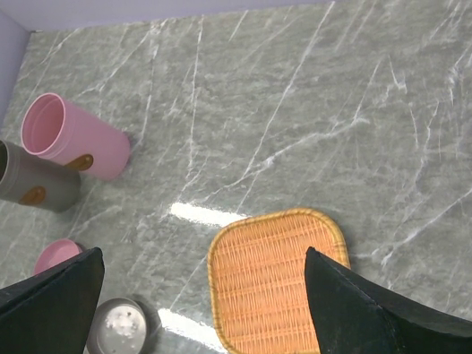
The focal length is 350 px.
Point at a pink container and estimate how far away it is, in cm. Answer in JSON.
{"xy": [61, 133], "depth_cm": 54.3}
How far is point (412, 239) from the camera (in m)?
0.439
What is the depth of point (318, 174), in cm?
50.8
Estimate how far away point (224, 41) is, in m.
0.629
